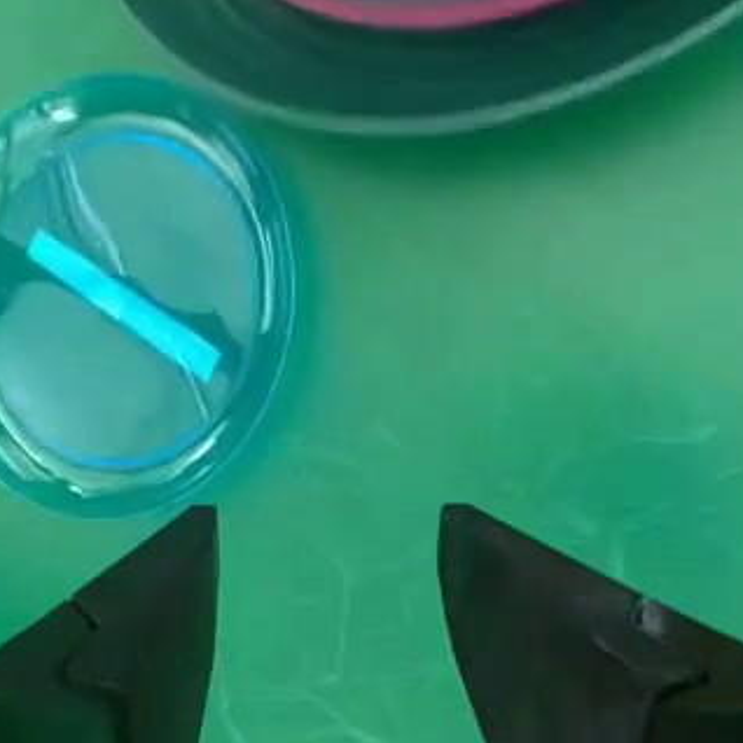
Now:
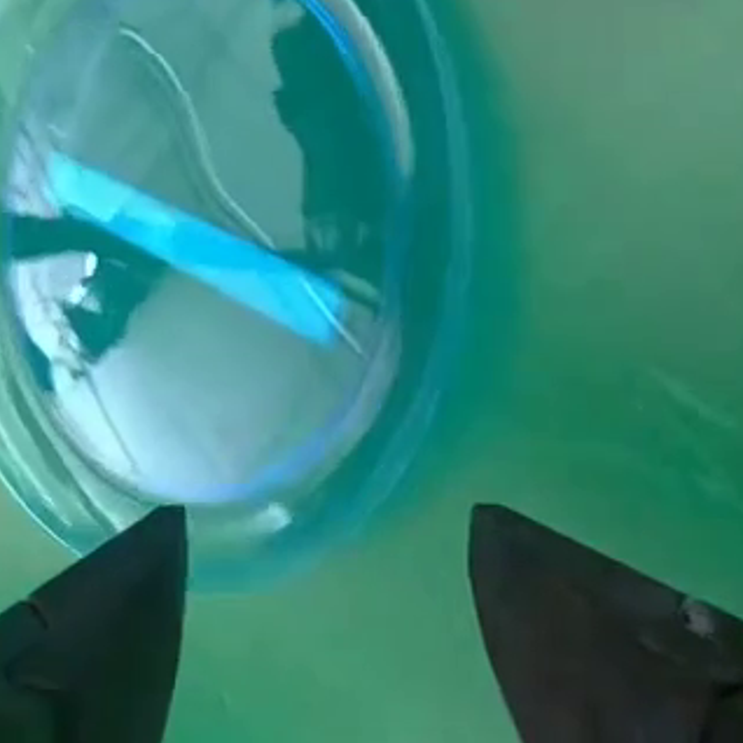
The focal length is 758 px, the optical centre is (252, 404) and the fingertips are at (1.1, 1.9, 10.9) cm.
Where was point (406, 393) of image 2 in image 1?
[246, 418]
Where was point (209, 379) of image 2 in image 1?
[122, 391]
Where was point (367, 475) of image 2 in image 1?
[207, 464]
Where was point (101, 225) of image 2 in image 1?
[62, 282]
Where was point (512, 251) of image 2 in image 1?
[314, 349]
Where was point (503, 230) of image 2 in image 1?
[311, 337]
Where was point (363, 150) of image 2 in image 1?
[243, 276]
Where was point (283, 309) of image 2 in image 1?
[181, 357]
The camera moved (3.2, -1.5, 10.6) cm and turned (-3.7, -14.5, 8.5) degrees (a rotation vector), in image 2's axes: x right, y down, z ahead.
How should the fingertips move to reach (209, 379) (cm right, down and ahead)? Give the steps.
Same point in image 1: (122, 391)
Lens distortion: small
Without the rotation = (122, 391) rotated by (3.7, 14.5, -8.5) degrees = (310, 347)
Shift in x = 310 − 209 = 101 px
Pixels from centre = 310 − 252 = 58 px
Depth = (focal length × move right − pixels from centre × move ahead) ÷ shift = (758 × 3.2 − 58 × 10.6) ÷ 101 = (2425.6 − 614.8) ÷ 101 = 1810.8 ÷ 101 = 17.9 cm
Right of the camera = (x − centre x) × depth ÷ focal length = (209 − 252) × 17.9 ÷ 758 = -1.0 cm
Down from the camera = (y − centre y) × depth ÷ focal length = (379 − 404) × 17.9 ÷ 758 = -0.6 cm
Offset = (right, down, depth) − fingertips = (-1.0, -0.6, 17.9) − (1.1, 1.9, 10.9) = (-2.1, -2.5, 7.0) cm
Is that point where the fingertips would close? no
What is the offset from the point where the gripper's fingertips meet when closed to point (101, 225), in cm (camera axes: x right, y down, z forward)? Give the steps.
Same point in image 1: (62, 282)
Lens distortion: small
Without the rotation = (62, 282) rotated by (3.7, 14.5, -8.5) degrees = (237, 251)
Shift in x = 237 − 101 = 136 px
Pixels from centre = 237 − 252 = -15 px
Depth = (focal length × move right − pixels from centre × move ahead) ÷ shift = (758 × 3.2 − (-15) × 10.6) ÷ 136 = (2425.6 − (-159)) ÷ 136 = 2584.6 ÷ 136 = 19.0 cm
Right of the camera = (x − centre x) × depth ÷ focal length = (101 − 252) × 19.0 ÷ 758 = -3.8 cm
Down from the camera = (y − centre y) × depth ÷ focal length = (225 − 404) × 19.0 ÷ 758 = -4.5 cm
Offset = (right, down, depth) − fingertips = (-3.8, -4.5, 19.0) − (1.1, 1.9, 10.9) = (-4.9, -6.4, 8.1) cm
Is that point where the fingertips would close? no
